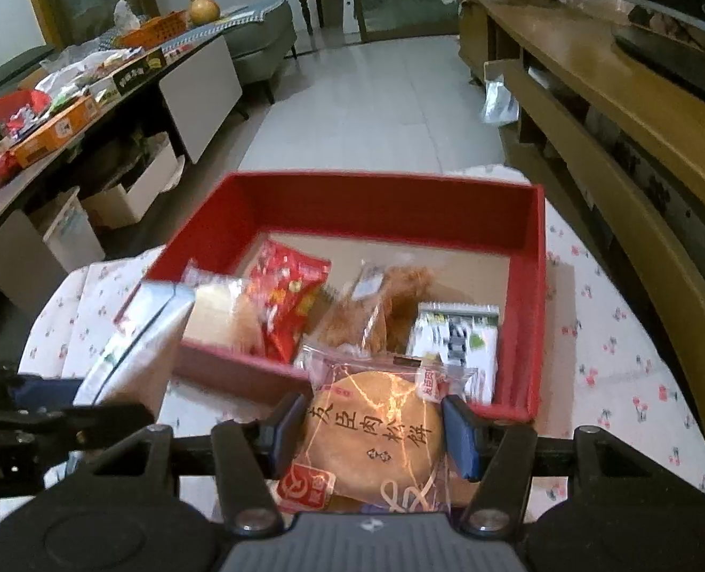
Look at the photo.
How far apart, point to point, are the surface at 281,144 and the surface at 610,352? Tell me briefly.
Around 120.6 cm, point to point.
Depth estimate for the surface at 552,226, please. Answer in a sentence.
The surface at 552,226 sits about 34.2 cm away.
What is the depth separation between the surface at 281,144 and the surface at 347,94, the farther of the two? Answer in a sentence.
It's 23.6 cm deeper.
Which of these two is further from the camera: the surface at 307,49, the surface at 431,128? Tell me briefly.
The surface at 307,49.
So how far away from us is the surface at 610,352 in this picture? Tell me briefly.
24.5 cm.
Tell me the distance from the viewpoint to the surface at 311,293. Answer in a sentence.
The surface at 311,293 sits about 29.1 cm away.
